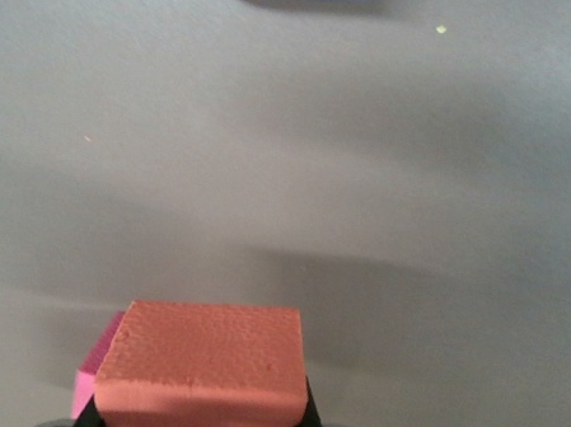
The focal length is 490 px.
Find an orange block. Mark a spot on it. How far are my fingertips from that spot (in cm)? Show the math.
Where the fingertips would meet: pixel (205, 416), depth: about 16.4 cm
Orange block: pixel (200, 384), depth: about 12.9 cm
Forward = object depth - fingertip depth = 12.9 - 16.4 = -3.5 cm
Right of the fingertips: about 0.1 cm
Down from the fingertips: about -2.2 cm
Total distance = sqrt(forward^2 + right^2 + down^2) = sqrt((-3.5)^2 + 0.1^2 + (-2.2)^2) = 4.1 cm
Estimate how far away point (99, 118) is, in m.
0.260
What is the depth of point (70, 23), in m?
0.244
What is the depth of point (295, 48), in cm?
23.6
